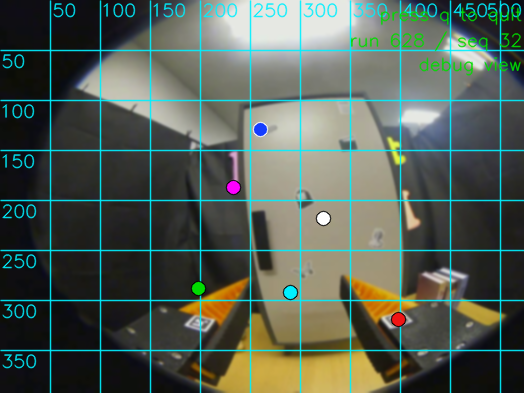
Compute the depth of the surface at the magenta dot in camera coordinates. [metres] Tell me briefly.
Maybe 1.143 m.
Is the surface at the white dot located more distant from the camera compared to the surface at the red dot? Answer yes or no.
Yes.
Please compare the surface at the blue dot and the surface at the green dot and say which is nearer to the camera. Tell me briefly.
That would be the surface at the blue dot.
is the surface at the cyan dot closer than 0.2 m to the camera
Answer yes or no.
No.
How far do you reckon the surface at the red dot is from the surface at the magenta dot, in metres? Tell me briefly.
Looks like 1.132 m.
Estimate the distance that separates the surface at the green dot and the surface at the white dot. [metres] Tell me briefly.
It comes to 0.982 m.
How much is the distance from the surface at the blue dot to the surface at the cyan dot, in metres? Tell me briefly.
It comes to 0.439 m.
